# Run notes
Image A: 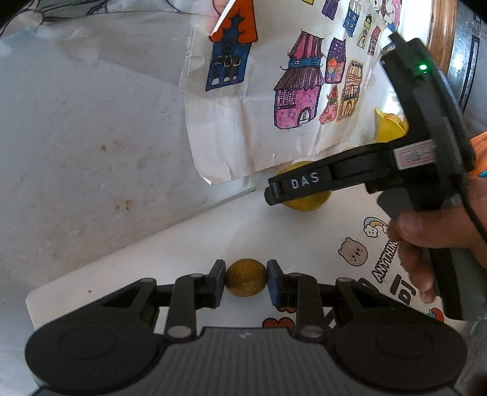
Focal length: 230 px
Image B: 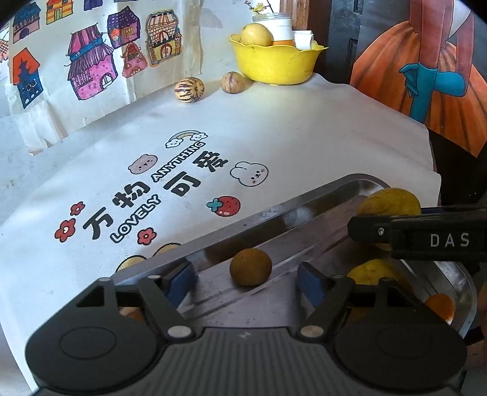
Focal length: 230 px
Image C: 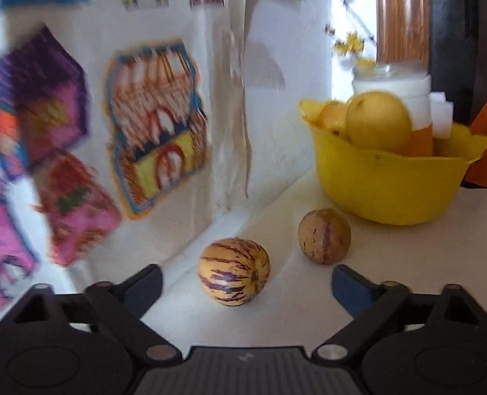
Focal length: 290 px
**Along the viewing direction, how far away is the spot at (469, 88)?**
Close to 17.0 inches.

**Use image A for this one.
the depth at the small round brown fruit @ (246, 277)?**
Maybe 5.4 inches.

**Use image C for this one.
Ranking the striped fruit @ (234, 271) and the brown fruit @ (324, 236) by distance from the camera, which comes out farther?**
The brown fruit is more distant.

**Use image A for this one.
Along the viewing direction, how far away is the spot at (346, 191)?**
12.0 inches, roughly.

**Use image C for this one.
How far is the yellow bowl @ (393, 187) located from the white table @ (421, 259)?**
About 3.0 inches.

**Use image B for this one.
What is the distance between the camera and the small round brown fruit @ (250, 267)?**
Looks like 6.0 inches.

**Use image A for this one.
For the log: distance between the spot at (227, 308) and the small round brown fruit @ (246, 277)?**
Around 1.3 inches, point to point.

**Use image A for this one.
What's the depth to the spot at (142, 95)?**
Roughly 4.7 inches from the viewpoint.

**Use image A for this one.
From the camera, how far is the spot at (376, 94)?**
Estimated at 15.1 inches.

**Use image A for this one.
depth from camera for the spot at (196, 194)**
About 8.1 inches from the camera.

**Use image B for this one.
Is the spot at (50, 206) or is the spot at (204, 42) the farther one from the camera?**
The more distant is the spot at (204, 42).

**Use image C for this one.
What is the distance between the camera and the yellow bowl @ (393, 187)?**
9.1 inches or so.

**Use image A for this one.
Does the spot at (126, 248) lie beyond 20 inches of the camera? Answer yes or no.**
No

